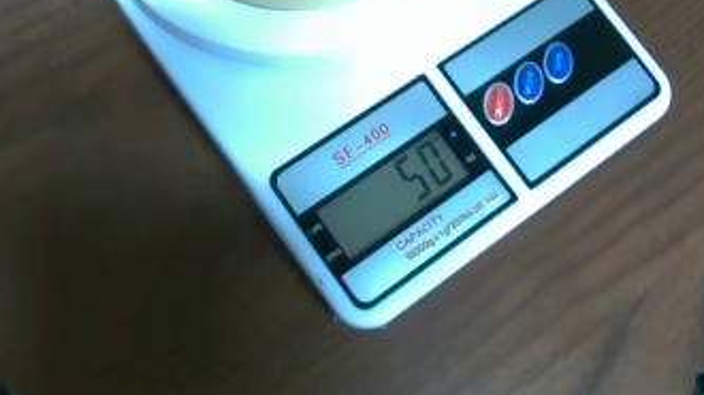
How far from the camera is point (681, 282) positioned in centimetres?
24.8

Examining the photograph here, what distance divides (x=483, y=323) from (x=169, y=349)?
10.7cm

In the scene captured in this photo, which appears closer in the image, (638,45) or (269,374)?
(269,374)

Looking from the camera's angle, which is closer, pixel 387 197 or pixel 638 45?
pixel 387 197

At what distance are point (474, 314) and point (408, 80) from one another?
0.086 meters

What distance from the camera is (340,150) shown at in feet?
0.780

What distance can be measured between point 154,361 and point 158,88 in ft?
0.334

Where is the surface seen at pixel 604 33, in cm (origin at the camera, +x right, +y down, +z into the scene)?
(9.5, -6.2, 25.8)

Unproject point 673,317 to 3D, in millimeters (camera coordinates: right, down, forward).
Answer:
(113, 42, 244)

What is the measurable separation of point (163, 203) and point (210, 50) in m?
0.057

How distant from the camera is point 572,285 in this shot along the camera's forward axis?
0.807ft

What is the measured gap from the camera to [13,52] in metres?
0.268

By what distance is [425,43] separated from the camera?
0.250 m

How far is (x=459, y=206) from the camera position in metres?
0.237

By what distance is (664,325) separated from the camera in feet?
0.795

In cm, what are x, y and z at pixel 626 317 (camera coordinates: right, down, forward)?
(9.6, 4.2, 24.3)

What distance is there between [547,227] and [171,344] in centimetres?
13.9

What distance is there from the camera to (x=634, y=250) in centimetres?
25.1

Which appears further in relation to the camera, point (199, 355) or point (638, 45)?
point (638, 45)

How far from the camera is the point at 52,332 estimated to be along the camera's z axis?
0.772ft

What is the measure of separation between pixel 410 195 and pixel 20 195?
0.140 metres
